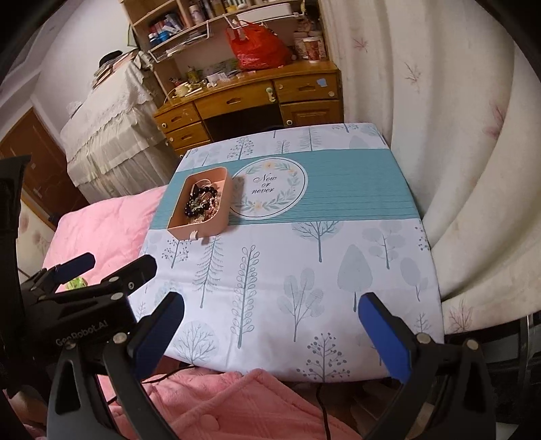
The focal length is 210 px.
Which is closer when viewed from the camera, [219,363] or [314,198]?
[219,363]

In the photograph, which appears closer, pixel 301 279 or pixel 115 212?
pixel 301 279

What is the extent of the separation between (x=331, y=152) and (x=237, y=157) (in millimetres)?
267

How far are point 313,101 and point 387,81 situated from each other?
642 millimetres

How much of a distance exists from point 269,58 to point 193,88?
0.529 m

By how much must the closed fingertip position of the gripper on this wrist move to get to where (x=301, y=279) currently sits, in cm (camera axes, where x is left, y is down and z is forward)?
(-4.9, 4.1, 21.1)

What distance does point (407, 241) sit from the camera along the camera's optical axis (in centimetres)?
32.3

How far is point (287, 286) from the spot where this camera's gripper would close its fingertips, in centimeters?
21.8

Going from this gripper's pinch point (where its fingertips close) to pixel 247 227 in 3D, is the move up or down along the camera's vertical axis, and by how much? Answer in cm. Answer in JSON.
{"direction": "up", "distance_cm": 4.7}

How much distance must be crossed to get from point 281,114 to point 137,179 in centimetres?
128.9

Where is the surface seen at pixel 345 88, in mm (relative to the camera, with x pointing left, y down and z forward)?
(-338, -662, 732)

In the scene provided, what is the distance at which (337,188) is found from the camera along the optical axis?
1.397 feet

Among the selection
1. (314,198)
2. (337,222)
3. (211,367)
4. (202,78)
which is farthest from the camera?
(202,78)

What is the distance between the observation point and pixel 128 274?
0.111 metres

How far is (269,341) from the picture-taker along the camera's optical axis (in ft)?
0.972

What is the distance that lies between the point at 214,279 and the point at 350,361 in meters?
0.280

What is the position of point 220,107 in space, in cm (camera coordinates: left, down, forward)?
(30.2, -74.3, 103.4)

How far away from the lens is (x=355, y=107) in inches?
26.02

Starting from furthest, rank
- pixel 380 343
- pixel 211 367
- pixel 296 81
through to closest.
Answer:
pixel 296 81, pixel 211 367, pixel 380 343

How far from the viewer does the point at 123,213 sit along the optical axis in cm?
82.9

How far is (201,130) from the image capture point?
1.181m

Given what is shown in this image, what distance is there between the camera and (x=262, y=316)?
12.66 inches

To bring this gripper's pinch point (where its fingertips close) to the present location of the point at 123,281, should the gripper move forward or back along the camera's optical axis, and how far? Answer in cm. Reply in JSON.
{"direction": "back", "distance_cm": 2.6}

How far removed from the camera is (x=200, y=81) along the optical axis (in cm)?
124.4

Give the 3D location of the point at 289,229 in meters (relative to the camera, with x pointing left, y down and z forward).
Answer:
(-0.035, -0.007, 0.400)

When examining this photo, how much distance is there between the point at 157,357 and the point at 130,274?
0.065m

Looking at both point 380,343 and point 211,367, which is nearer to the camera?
point 380,343
